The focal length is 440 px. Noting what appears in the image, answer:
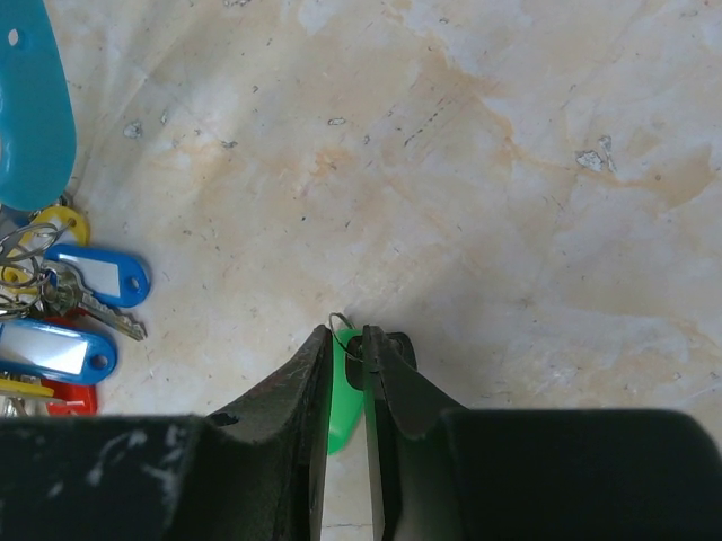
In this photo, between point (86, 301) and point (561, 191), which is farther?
point (86, 301)

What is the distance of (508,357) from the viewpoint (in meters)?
0.147

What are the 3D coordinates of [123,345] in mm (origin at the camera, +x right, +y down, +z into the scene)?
(-97, 29, 180)

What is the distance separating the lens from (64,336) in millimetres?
171

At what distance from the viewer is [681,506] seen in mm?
30

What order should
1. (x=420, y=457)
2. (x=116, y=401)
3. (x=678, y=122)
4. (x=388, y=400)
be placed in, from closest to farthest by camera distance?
(x=420, y=457), (x=388, y=400), (x=678, y=122), (x=116, y=401)

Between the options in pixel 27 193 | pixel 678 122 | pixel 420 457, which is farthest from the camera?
pixel 27 193

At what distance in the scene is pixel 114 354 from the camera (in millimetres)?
177

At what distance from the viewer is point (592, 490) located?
0.101ft

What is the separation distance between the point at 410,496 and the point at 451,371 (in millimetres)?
98

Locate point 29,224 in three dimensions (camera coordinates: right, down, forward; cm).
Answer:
(-13.5, -2.0, 17.8)

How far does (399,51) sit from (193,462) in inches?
6.05

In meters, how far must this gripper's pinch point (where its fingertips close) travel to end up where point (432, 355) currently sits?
0.030

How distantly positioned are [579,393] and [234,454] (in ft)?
0.436

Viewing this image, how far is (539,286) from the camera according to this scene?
0.144 metres

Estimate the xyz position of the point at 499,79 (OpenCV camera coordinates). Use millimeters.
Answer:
(46, -65, 146)

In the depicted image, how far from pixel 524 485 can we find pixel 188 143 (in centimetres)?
17.4

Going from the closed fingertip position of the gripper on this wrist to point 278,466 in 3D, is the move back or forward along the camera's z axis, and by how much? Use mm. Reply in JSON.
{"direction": "back", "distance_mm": 101}

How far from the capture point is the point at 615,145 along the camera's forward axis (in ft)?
0.454

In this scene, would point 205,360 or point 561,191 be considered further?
point 205,360

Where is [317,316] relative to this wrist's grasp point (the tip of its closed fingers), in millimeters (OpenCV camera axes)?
(-12, -5, 12)

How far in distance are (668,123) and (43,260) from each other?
23.3cm

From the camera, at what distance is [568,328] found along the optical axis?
0.467ft

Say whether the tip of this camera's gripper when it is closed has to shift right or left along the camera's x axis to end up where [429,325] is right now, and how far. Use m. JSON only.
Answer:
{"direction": "right", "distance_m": 0.027}

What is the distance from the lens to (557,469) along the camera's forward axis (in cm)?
3.2

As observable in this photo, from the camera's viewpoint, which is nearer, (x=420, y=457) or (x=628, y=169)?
(x=420, y=457)

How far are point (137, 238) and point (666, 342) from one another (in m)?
0.193
